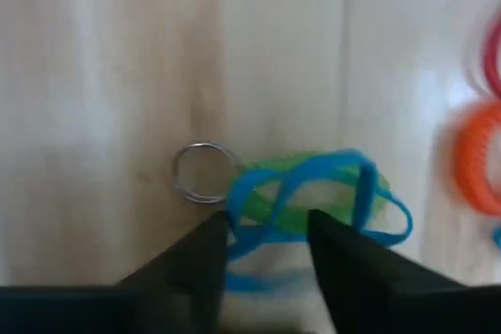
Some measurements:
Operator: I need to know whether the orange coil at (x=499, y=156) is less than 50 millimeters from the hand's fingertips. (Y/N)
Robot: N
